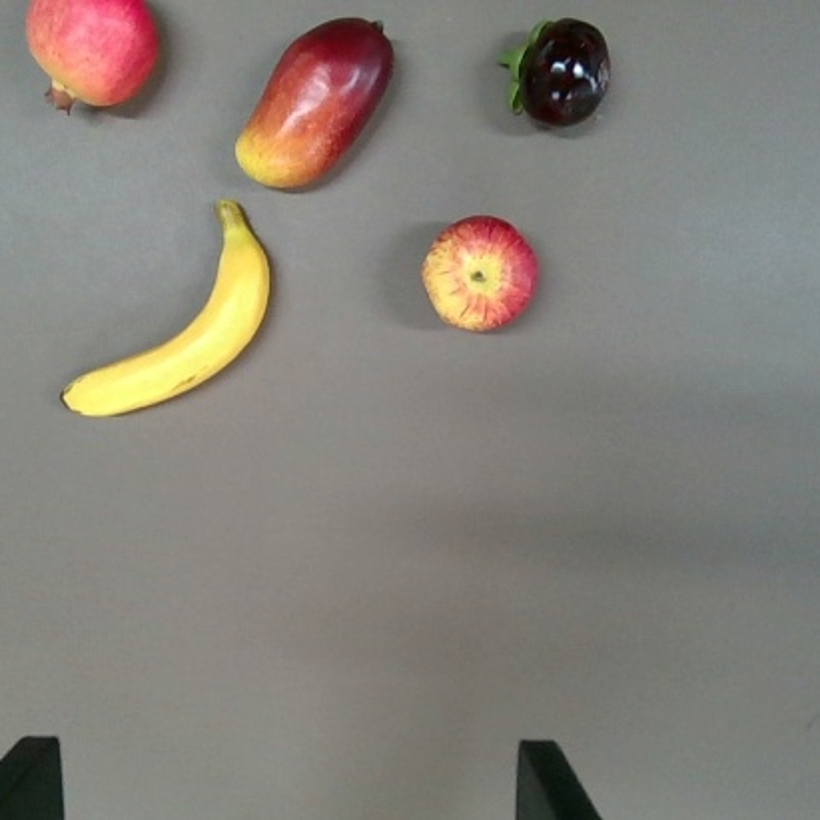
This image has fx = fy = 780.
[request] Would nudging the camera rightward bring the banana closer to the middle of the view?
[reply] no
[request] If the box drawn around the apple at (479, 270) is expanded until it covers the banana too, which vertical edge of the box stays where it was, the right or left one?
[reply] right
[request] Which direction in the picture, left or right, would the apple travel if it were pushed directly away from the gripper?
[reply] right
